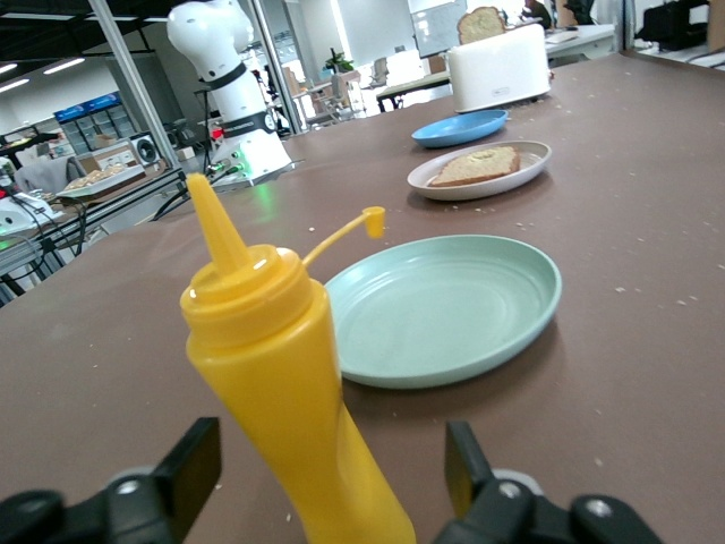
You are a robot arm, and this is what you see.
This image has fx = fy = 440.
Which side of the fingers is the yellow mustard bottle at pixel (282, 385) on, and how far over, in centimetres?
Around 1.3 cm left.
